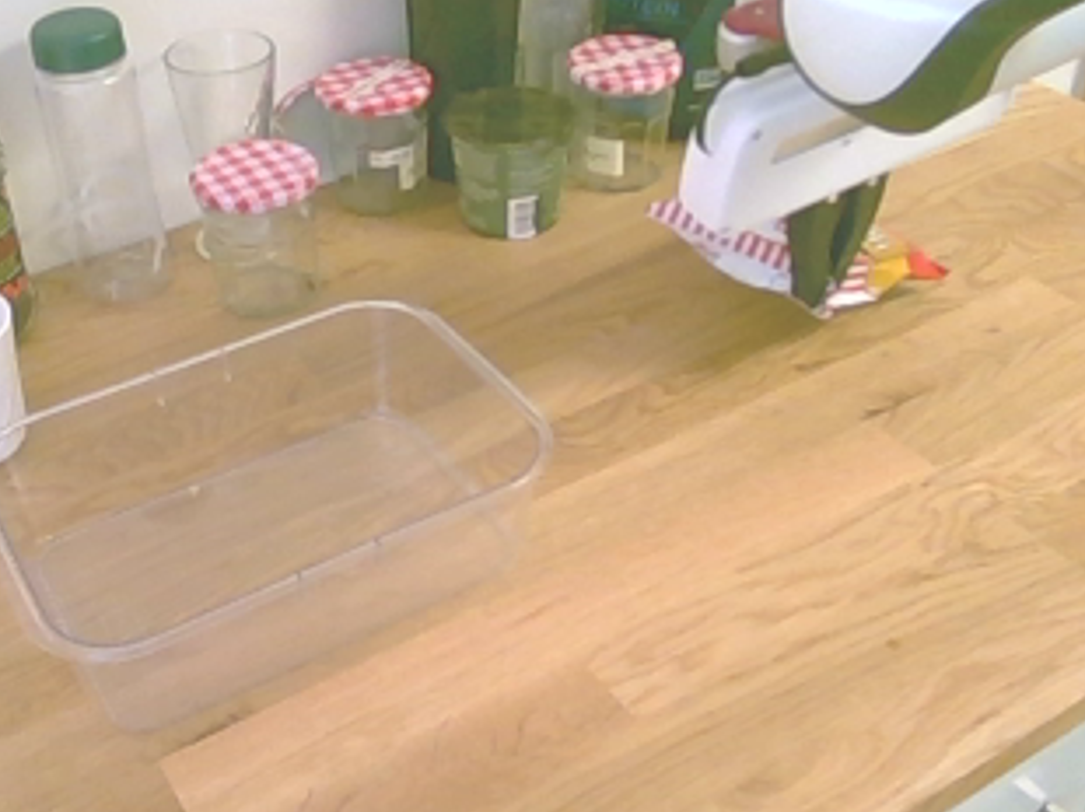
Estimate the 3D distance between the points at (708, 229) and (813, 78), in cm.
15.7
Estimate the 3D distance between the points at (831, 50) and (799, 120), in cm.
14.7
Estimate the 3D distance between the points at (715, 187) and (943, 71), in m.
0.184
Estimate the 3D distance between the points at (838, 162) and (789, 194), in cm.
3.0
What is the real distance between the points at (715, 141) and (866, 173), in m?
0.104
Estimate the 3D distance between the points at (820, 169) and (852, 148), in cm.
2.0
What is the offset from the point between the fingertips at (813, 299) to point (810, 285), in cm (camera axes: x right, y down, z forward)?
-0.9, -0.7, -2.0
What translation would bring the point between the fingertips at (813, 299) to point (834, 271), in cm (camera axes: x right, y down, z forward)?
0.2, -1.4, -3.0
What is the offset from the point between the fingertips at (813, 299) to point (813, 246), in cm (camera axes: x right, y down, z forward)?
-1.5, -2.6, -4.6
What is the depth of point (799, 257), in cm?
77.5
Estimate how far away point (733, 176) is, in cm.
66.5
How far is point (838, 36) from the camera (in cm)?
51.2
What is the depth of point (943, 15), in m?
0.480
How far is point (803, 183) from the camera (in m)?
0.694
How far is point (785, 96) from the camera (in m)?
0.658
